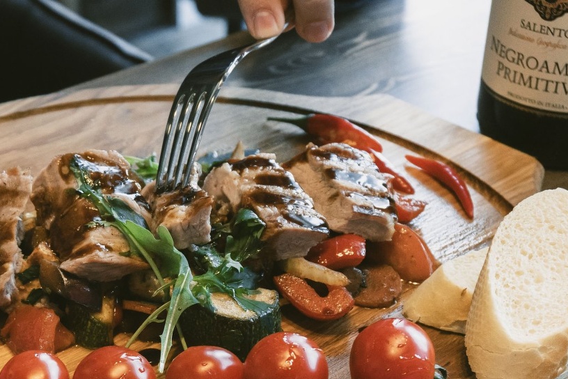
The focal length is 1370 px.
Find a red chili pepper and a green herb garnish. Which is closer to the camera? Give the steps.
Red chili pepper: pixel (335, 130), depth ≈ 68.2 cm
Green herb garnish: pixel (175, 262), depth ≈ 56.5 cm
Compare the depths: 56.5 < 68.2
Closer to the camera: green herb garnish
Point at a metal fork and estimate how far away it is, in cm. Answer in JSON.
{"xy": [195, 115], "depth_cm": 61.4}
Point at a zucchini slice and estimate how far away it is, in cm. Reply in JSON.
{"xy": [231, 322], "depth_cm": 55.1}
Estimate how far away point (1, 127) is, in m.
0.703
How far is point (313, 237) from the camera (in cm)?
58.0
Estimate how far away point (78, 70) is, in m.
0.839
